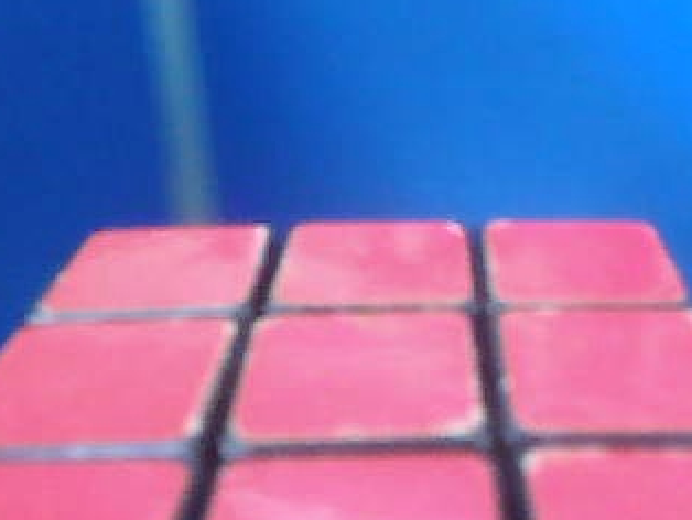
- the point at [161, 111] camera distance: 67.3 cm
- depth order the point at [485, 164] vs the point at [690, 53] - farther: the point at [485, 164]
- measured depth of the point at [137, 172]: 68.6 cm
